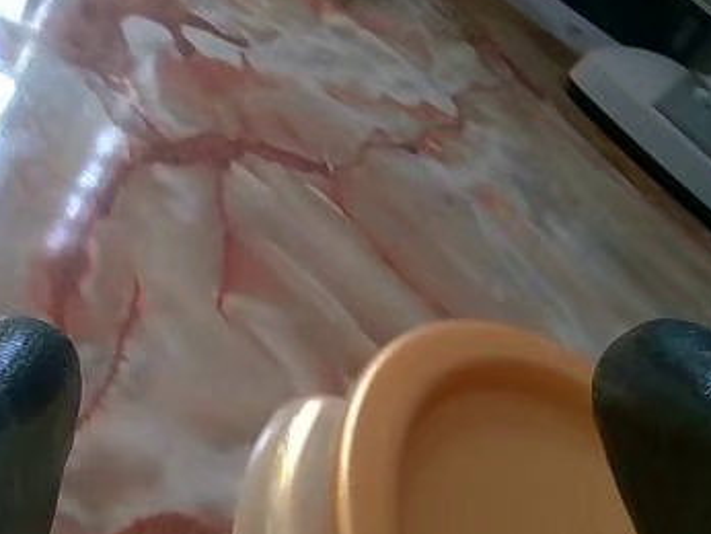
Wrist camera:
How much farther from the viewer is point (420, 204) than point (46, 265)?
6.3 inches
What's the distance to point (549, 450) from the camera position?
6.1 inches
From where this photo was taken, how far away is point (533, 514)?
5.6 inches
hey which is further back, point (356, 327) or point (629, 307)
point (629, 307)
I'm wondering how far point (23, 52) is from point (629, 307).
11.6 inches
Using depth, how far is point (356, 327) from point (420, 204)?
4.3 inches
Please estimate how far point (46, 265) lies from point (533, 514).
4.7 inches
